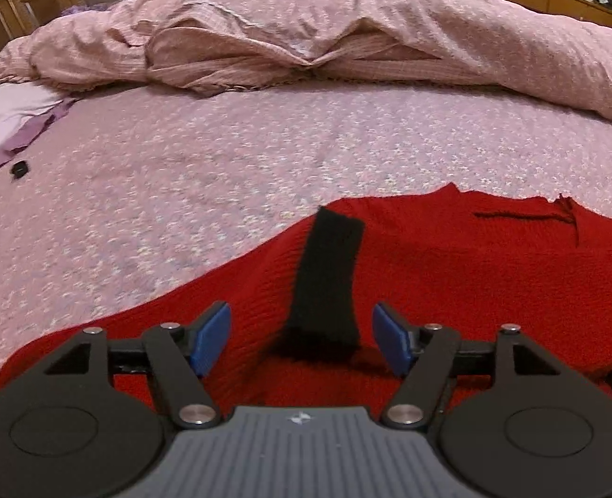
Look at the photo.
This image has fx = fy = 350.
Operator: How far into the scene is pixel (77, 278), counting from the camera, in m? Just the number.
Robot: 0.254
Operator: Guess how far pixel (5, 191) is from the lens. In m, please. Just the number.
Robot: 0.348
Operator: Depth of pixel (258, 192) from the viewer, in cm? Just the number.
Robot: 33.4
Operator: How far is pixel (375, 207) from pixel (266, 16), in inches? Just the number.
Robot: 16.9
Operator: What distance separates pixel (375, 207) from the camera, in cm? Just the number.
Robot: 29.0
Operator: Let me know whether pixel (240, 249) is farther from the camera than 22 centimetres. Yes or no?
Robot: yes
